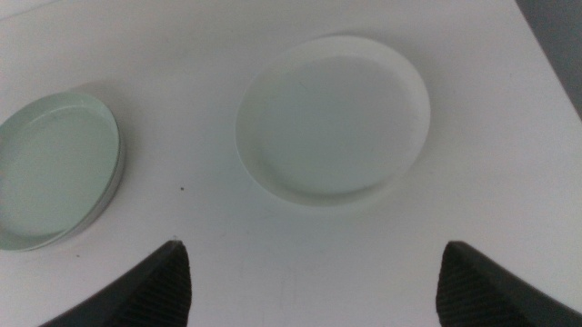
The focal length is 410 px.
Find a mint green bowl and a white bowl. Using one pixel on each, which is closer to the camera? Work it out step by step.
Mint green bowl: pixel (55, 173), depth ≈ 45.9 cm
White bowl: pixel (332, 118), depth ≈ 40.5 cm
Compare the depths: 40.5 < 45.9
Closer to the camera: white bowl
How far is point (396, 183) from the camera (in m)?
0.370
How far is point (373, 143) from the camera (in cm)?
38.4
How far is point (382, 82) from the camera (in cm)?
40.5
